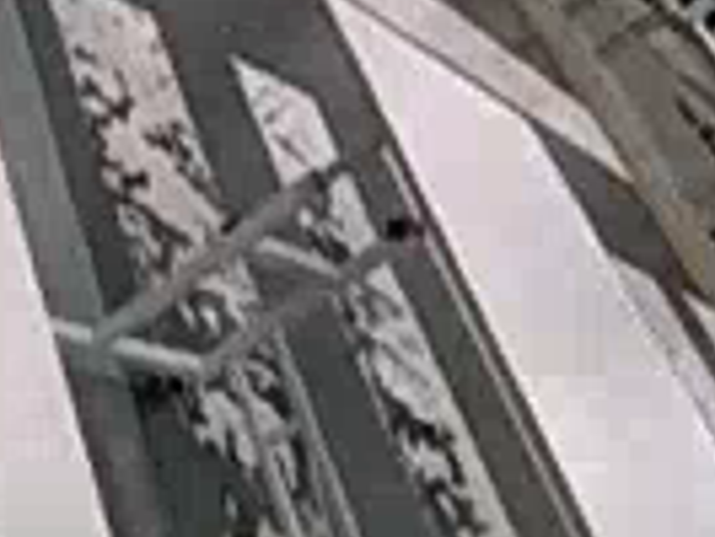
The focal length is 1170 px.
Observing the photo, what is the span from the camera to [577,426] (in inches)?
49.73

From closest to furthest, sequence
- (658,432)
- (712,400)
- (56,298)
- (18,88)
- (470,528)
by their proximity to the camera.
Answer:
(658,432)
(56,298)
(18,88)
(470,528)
(712,400)

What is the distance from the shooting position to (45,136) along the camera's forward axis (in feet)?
7.144

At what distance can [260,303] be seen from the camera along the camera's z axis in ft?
8.292

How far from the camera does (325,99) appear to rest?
3.541m

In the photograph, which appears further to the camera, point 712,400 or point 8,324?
point 712,400

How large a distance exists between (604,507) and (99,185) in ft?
4.365

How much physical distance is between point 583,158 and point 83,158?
13.947 feet

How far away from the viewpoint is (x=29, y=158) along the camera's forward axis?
6.863 ft

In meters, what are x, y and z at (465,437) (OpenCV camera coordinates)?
(0.239, 0.402, 2.975)

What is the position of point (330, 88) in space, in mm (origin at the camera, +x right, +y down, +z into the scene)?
(-94, -560, 3636)

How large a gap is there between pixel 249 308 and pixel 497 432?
965 millimetres

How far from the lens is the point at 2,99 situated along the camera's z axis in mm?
2130

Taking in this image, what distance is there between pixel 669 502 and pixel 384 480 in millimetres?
1188

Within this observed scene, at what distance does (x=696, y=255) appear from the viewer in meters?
6.506

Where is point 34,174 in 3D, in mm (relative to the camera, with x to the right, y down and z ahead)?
(-591, -171, 2074)

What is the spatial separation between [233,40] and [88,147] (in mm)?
1031

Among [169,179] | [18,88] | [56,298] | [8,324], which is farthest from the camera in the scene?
[169,179]

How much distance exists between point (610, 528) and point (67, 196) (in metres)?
1.280

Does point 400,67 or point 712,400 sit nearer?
point 400,67

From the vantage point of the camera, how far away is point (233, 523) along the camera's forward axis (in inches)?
78.86

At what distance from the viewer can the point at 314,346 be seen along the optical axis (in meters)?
2.605

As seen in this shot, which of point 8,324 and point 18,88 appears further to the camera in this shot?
point 18,88
